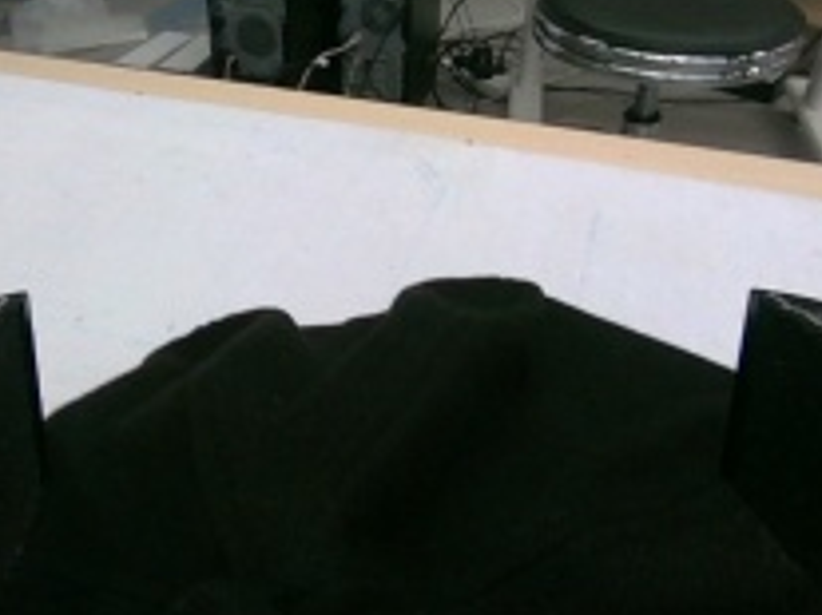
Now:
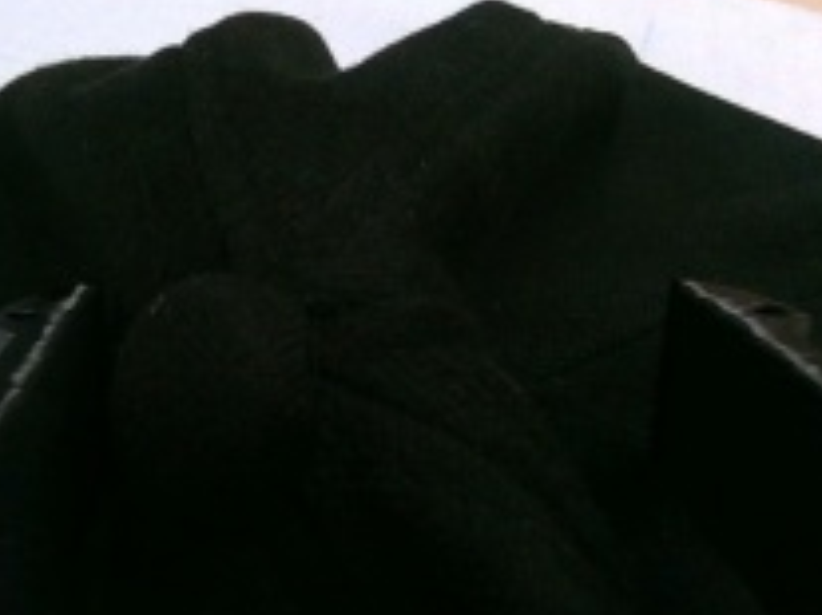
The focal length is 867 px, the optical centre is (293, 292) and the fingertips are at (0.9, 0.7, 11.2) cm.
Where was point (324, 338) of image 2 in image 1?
out of view
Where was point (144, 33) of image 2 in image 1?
[161, 281]
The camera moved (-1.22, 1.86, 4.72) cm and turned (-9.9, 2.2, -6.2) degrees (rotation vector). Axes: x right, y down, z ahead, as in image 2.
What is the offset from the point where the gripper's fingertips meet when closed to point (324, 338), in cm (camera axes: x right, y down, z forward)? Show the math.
In image 1: out of view, so can't triangulate
Depth: about 10.0 cm
Right of the camera = (x - centre x) * depth / focal length = (324 - 293) * 10.0 / 867 = 0.4 cm
Down from the camera = (y - centre y) * depth / focal length = (338 - 292) * 10.0 / 867 = 0.5 cm
From the fingertips = (right, down, depth) - fingertips = (0.4, 0.5, 10.0) - (0.9, 0.7, 11.2) = (-0.5, -0.2, -1.2) cm
Between the fingers? yes
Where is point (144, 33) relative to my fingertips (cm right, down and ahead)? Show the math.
In image 1: (161, 281)
Lens distortion: small
Without the rotation = (161, 281) rotated by (9.9, -2.2, 6.2) degrees = (134, 112)
Parallax in y = 112 - 33 = 79 px
Pixels from centre = 112 - 292 = -180 px
Depth = (focal length * move down - pixels from centre * move ahead) / parallax = (867 * 1.86 - (-180) * 4.72) / 79 = (1612.62 - (-849.6)) / 79 = 2462.22 / 79 = 31.2 cm
Right of the camera = (x - centre x) * depth / focal length = (144 - 293) * 31.2 / 867 = -5.4 cm
Down from the camera = (y - centre y) * depth / focal length = (33 - 292) * 31.2 / 867 = -9.3 cm
From the fingertips = (right, down, depth) - fingertips = (-5.4, -9.3, 31.2) - (0.9, 0.7, 11.2) = (-6.3, -10.0, 20.0) cm
Between the fingers? no
